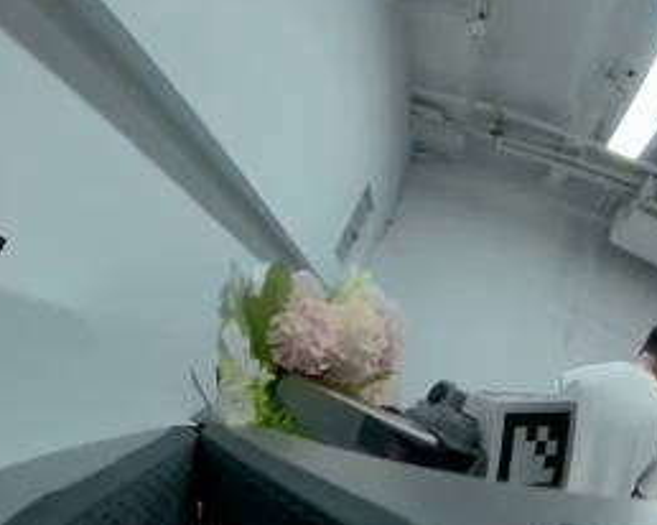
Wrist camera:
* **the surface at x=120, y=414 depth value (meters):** 0.65
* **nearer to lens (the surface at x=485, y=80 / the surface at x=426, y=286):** surface at x=485, y=80
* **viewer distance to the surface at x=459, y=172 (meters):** 3.61
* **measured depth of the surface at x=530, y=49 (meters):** 2.31
